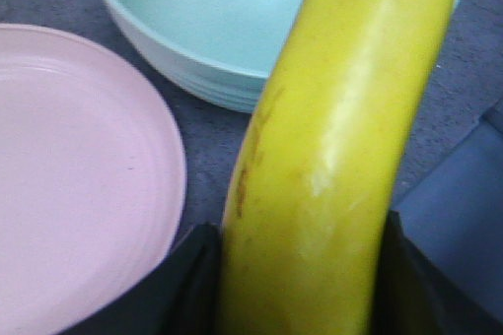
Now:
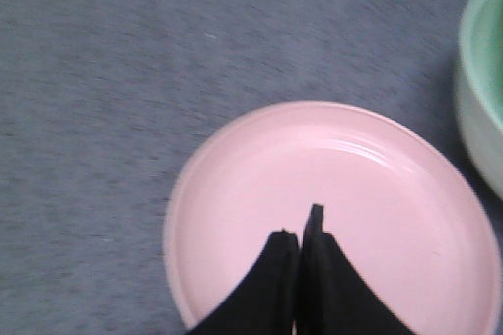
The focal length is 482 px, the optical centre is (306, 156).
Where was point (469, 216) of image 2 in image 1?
[157, 117]
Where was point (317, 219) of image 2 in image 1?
on the gripper
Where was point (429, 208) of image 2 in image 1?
[119, 119]
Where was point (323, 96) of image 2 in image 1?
out of view
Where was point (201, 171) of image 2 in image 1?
out of view
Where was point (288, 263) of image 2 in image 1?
on the gripper
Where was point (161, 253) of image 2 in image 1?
out of view
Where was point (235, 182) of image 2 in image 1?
out of view
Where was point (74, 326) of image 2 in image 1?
out of view
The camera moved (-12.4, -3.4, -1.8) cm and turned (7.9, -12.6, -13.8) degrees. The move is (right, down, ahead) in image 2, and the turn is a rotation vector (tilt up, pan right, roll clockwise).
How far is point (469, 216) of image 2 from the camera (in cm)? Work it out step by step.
Same point in image 1: (157, 117)
Lens distortion: small
Without the rotation = (157, 117) rotated by (-7.9, 12.6, 13.8) degrees = (272, 163)
Shift in x = 272 - 469 = -197 px
Pixels from centre = 272 - 306 = -34 px
Depth = (focal length · move right - pixels from centre · move ahead) / shift = (482 · (-12.4) - (-34) · (-1.8)) / (-197) = (-5976.8 - 61.2) / (-197) = -6038 / (-197) = 30.6 cm
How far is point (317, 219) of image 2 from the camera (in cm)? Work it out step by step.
Same point in image 1: it moves with the camera, so can't triangulate
Depth by eye ≈ 12.1 cm
